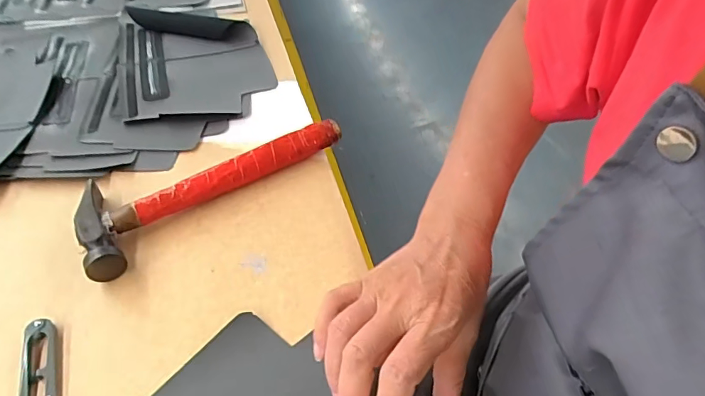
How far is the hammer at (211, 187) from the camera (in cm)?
42.2
